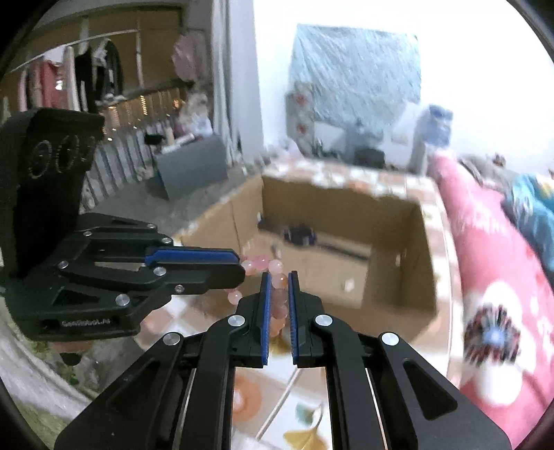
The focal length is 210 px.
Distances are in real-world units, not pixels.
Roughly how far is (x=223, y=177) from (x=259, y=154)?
0.408 metres

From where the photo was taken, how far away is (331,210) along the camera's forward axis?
378 millimetres

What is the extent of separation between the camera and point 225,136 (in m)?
1.802

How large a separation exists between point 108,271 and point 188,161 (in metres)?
1.620

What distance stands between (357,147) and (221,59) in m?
1.539

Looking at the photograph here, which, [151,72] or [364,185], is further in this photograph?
[151,72]

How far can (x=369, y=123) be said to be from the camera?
1.771 metres

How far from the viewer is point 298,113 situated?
1.878 m

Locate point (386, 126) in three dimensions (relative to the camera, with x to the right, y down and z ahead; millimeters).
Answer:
(996, -981, 1710)

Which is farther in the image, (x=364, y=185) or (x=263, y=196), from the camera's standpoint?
(x=364, y=185)

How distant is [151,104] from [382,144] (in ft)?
8.720

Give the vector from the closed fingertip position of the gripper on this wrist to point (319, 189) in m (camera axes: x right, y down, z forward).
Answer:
(0.063, -0.105, 0.240)

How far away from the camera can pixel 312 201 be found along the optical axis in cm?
38.7

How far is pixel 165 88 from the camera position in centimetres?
193.2

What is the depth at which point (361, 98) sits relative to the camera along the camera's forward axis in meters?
1.666

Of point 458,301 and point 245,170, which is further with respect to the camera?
point 245,170

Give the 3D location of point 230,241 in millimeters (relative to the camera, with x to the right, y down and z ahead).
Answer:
(-94, 24, 369)

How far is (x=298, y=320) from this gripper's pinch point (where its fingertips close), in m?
0.045

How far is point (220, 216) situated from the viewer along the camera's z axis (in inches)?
13.32

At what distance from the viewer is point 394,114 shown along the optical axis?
1.598 meters

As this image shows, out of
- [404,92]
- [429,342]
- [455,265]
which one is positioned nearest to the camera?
[429,342]

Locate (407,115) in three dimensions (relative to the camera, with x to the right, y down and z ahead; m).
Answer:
(1.156, -1.058, 1.536)

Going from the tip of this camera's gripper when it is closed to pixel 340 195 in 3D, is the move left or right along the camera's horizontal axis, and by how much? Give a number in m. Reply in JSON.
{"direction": "right", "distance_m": 0.098}

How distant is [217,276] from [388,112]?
84.17 inches

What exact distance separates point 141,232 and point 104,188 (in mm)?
2496

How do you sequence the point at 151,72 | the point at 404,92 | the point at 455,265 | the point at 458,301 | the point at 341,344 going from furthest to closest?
the point at 151,72
the point at 404,92
the point at 455,265
the point at 458,301
the point at 341,344

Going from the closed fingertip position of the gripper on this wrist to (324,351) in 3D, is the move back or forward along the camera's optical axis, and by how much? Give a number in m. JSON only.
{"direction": "back", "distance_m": 0.060}
